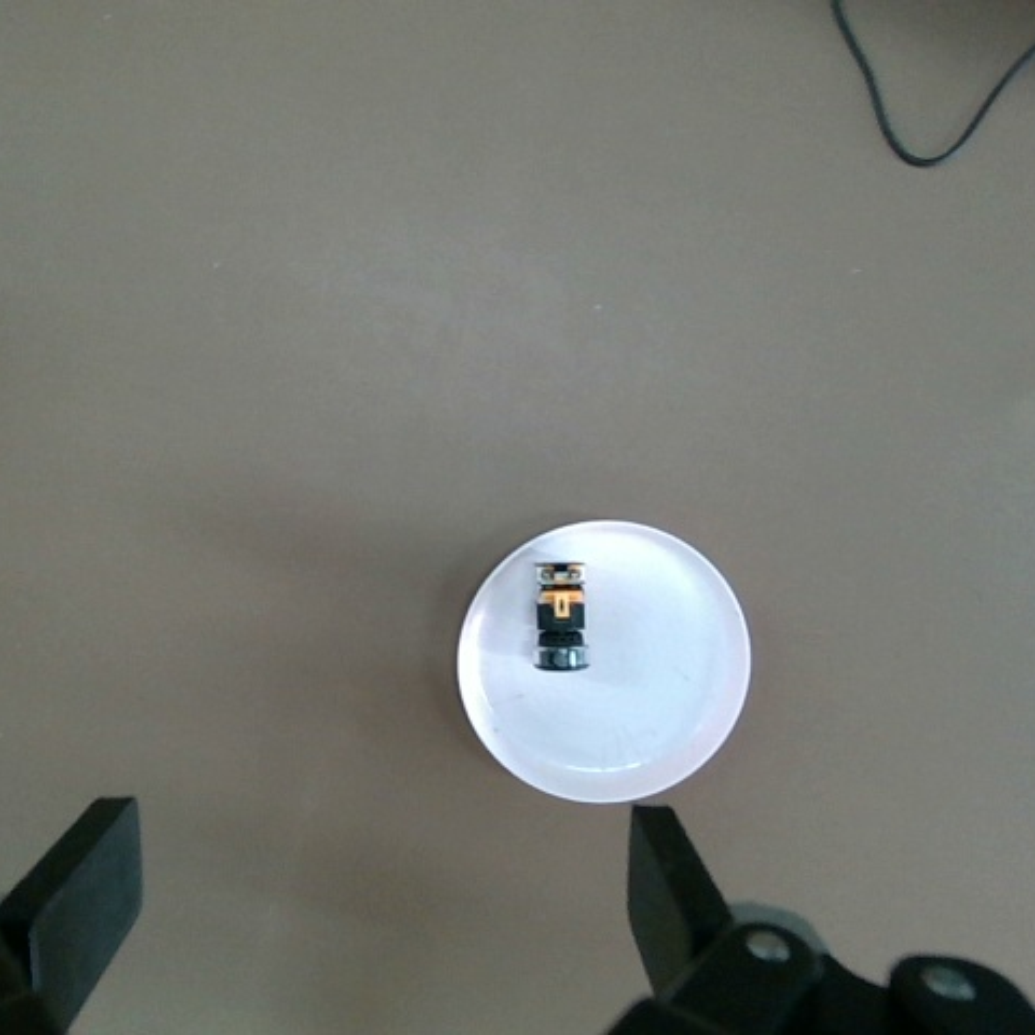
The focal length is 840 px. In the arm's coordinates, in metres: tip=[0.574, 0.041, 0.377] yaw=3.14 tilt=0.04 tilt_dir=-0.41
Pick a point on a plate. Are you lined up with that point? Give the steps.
Plate: pixel (671, 721)
Spot straight below the gripper: (448, 554)
Gap right in the image ≈ 0.145 m
Gap up in the image ≈ -0.111 m
Image right, in the arm's axes = (cos(yaw), sin(yaw)) = (cos(3.14), sin(3.14)) = (-1.000, 0.002)
Image up, in the arm's axes = (-sin(yaw), cos(yaw)) = (-0.002, -1.000)
Move = gap right · image right + gap up · image up = 0.145 · (-1.000, 0.002) + (-0.111) · (-0.002, -1.000) = (-0.145, 0.111) m
Goal = tip + move = (0.574, 0.041) + (-0.145, 0.111) = (0.429, 0.152) m
Distance to move = √((-0.145)² + 0.111²) = 0.183 m
Lined up (within 0.02 m)? 0.183 ≥ 0.02, so no
